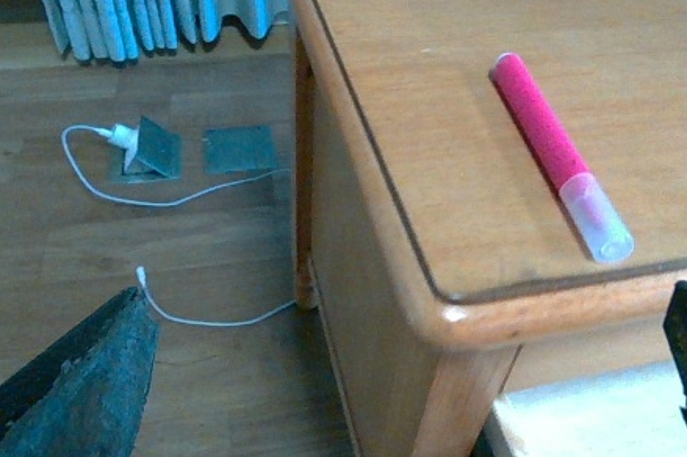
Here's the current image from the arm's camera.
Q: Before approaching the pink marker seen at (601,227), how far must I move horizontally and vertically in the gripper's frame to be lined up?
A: right by 9 cm and down by 7 cm
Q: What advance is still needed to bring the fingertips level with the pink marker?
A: around 13 cm
